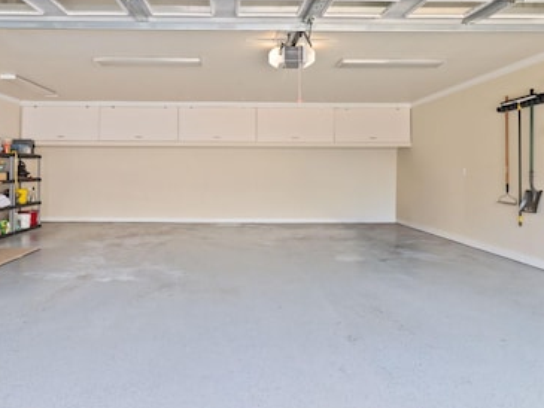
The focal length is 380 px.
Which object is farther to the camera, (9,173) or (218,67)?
(9,173)

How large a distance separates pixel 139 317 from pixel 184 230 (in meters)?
4.31

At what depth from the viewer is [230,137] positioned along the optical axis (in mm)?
7373

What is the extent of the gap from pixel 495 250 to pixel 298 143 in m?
3.75

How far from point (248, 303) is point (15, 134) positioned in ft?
20.8

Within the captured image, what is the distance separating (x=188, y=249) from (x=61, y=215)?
4160 millimetres

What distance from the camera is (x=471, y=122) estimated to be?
5.86 m

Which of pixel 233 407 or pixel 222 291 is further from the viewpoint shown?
pixel 222 291

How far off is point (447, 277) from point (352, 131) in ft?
13.7

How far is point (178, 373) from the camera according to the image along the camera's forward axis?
2.04 meters

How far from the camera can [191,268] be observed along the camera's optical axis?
4253 millimetres

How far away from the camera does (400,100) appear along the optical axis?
7416 millimetres

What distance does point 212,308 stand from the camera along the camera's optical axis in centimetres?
302

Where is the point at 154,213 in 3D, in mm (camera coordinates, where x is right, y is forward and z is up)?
(-2583, 7979, -184)

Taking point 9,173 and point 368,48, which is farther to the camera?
point 9,173

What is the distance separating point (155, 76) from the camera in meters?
5.15

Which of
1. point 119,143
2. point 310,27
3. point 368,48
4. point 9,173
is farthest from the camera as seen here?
point 119,143

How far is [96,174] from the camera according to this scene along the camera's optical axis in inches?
305

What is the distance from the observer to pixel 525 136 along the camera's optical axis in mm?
4835

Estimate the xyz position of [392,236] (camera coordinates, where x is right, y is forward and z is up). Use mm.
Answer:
(2020, 6861, -515)

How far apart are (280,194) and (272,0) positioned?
5.62 metres

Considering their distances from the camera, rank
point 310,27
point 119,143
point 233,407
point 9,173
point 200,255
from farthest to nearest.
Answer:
1. point 119,143
2. point 9,173
3. point 200,255
4. point 310,27
5. point 233,407

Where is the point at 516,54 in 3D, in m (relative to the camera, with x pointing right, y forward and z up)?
(2.73, 4.51, 1.73)
